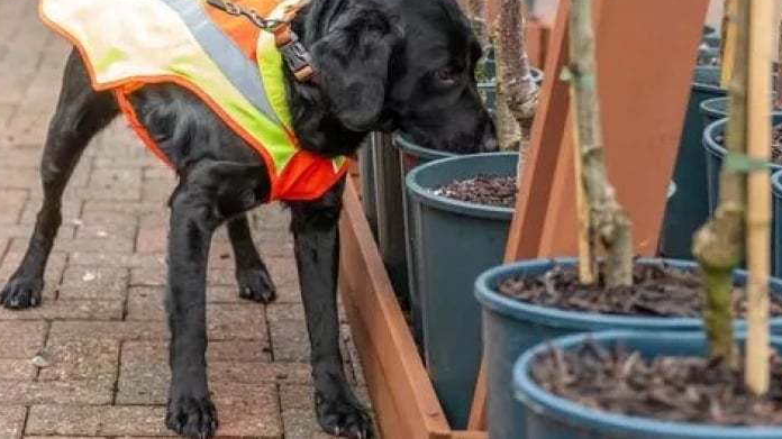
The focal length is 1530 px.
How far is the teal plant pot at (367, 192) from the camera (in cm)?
423.0
